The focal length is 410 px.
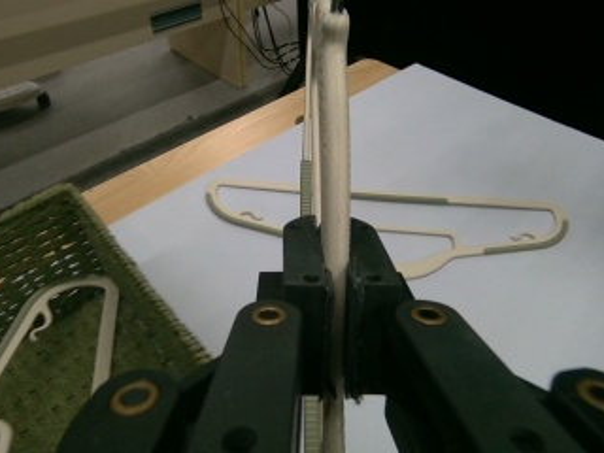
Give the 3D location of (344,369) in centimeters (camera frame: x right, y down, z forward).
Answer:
(0.9, 2.9, 8.5)

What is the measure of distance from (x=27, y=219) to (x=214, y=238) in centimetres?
17.8

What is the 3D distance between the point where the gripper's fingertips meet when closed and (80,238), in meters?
0.29

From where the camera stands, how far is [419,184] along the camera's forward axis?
0.51 metres

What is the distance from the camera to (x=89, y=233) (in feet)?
1.05

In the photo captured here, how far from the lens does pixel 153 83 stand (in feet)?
6.02

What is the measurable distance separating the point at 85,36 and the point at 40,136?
489 mm

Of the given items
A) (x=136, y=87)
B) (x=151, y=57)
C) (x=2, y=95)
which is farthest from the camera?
(x=151, y=57)

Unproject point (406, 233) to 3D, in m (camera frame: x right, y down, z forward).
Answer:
(0.114, 0.007, 0.453)

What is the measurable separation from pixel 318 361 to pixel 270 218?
382 millimetres

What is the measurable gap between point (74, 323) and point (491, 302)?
383 millimetres

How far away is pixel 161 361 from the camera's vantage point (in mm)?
331

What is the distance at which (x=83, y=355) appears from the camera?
331 millimetres

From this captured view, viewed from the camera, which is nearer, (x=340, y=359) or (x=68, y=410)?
(x=340, y=359)

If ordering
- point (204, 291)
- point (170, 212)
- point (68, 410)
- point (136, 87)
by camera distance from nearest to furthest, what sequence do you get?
point (68, 410) → point (204, 291) → point (170, 212) → point (136, 87)

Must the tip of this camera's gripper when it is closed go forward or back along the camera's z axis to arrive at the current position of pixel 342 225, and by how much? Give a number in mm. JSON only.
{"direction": "back", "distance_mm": 29}

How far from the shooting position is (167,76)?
6.206 feet

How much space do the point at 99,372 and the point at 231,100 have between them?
1596 mm

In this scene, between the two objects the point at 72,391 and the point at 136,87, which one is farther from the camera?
the point at 136,87

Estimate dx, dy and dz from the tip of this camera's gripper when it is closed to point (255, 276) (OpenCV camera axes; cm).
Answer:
(-5.0, 4.2, 28.8)

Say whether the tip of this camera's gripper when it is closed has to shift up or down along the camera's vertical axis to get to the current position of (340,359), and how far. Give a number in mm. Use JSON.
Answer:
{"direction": "down", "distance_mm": 20}

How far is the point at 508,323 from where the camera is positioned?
382 millimetres

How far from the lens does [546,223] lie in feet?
1.55

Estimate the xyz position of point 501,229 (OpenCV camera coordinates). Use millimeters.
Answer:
(221, 3, 464)

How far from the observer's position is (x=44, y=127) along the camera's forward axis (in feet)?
5.17

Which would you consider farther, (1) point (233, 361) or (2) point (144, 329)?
(2) point (144, 329)

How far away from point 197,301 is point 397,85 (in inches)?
19.35
